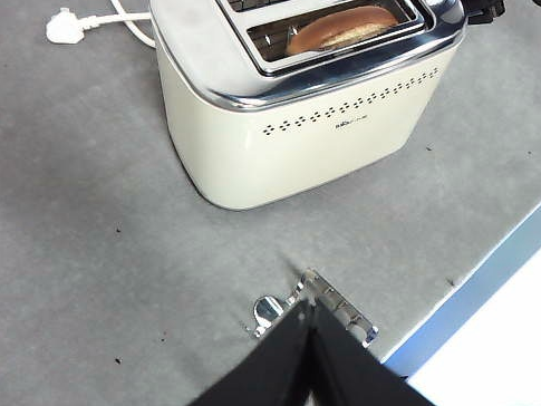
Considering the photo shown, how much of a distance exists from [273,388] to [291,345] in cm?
1.7

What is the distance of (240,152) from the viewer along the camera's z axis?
40.3cm

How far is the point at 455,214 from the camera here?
534mm

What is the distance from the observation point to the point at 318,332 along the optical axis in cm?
10.8

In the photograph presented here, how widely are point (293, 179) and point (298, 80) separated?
0.13m

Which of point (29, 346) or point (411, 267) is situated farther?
point (411, 267)

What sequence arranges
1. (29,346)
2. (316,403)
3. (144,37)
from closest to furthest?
(316,403)
(29,346)
(144,37)

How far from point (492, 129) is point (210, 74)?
15.21 inches

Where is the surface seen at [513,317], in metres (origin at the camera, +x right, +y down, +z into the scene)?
(0.241, 0.114, 0.487)

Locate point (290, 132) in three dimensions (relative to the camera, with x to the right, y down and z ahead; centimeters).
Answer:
(1.6, -5.6, 39.8)

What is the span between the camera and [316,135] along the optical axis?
0.42 metres

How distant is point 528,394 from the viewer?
454 millimetres

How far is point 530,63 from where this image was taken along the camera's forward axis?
651 mm

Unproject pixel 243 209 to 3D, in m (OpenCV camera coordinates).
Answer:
(-0.026, 0.006, 0.498)

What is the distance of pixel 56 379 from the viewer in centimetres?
42.7

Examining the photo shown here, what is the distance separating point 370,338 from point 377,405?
14.82 inches

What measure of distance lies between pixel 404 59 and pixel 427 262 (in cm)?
21.5

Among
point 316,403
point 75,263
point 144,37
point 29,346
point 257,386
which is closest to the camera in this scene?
point 257,386

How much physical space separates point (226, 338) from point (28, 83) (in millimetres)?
347

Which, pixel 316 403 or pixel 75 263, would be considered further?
pixel 75 263

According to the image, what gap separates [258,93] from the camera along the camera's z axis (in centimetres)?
35.5

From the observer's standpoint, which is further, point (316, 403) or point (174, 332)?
point (174, 332)

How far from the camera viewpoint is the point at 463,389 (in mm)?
452
